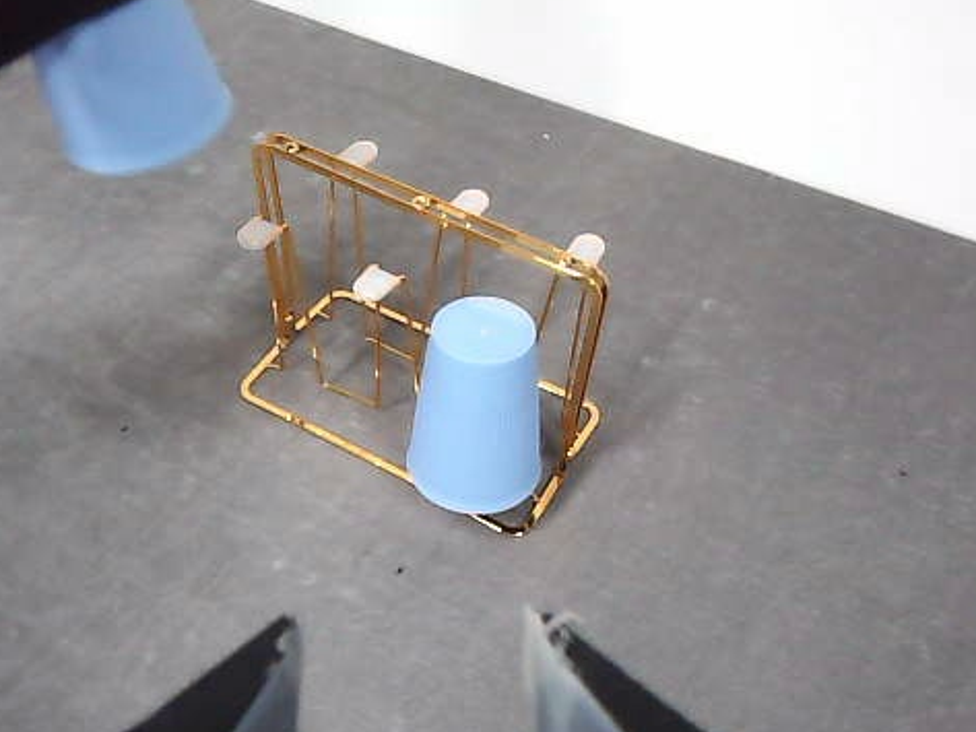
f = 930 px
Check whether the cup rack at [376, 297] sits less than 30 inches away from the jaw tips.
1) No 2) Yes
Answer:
2)
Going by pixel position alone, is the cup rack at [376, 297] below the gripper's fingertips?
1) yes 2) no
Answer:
2)
